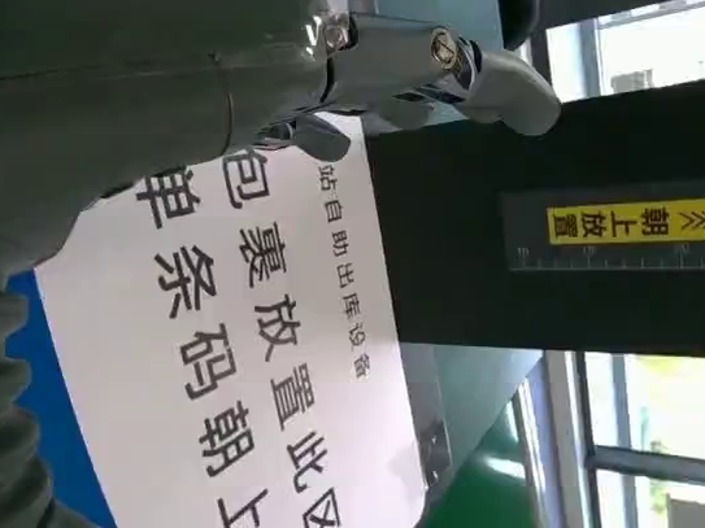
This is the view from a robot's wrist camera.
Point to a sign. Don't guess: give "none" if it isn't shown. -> (x=251, y=375)
